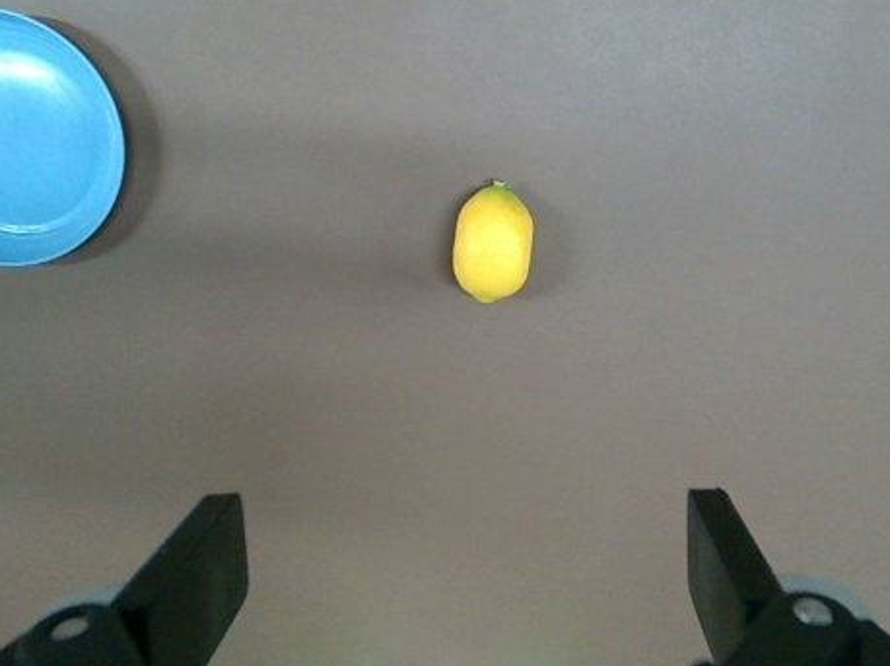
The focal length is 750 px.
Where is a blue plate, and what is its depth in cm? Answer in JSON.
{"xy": [4, 119], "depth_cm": 57.6}
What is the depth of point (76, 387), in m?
0.639
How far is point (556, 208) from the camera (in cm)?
60.1
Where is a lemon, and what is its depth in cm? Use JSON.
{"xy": [494, 224], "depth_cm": 54.9}
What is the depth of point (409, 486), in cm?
65.4
